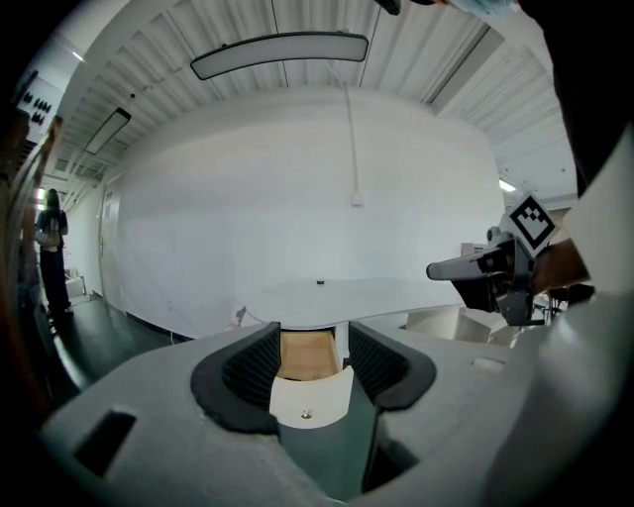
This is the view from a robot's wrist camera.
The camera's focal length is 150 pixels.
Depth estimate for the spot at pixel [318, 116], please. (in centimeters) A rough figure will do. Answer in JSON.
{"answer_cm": 104}

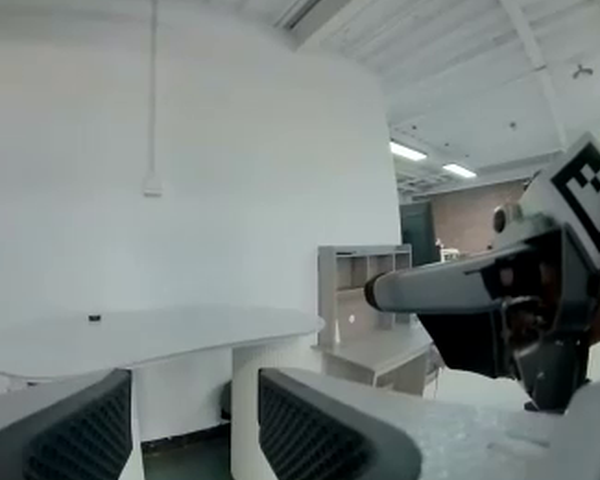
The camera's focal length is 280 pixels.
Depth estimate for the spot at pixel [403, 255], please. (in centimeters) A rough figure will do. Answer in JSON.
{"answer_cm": 222}

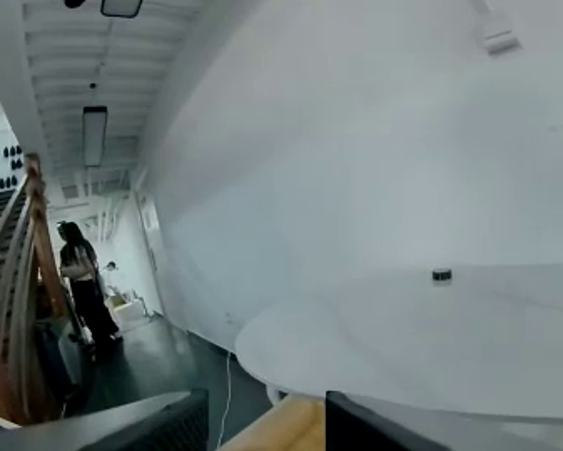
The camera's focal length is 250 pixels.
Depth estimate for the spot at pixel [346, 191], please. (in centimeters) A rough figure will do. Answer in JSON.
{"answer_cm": 90}

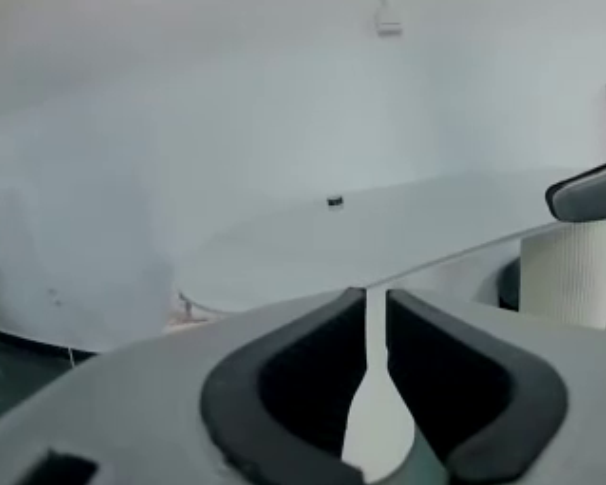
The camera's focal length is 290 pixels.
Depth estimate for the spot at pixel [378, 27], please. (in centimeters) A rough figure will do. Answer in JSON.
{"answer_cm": 75}

